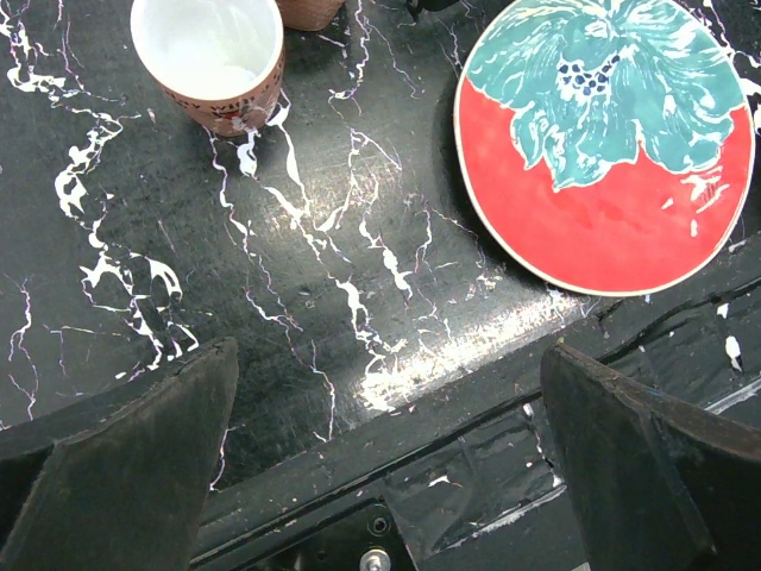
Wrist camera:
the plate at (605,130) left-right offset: right 149 mm
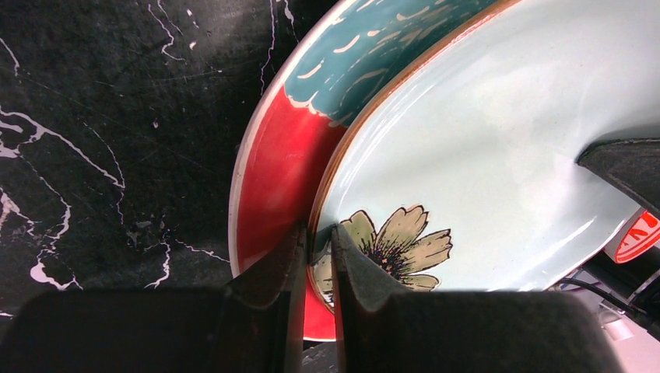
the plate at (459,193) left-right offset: right 73 mm
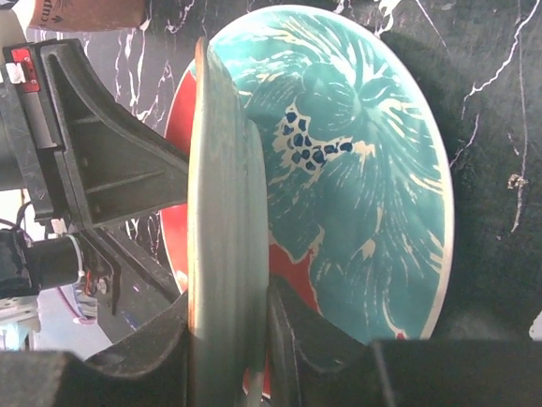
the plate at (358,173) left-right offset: right 62 mm
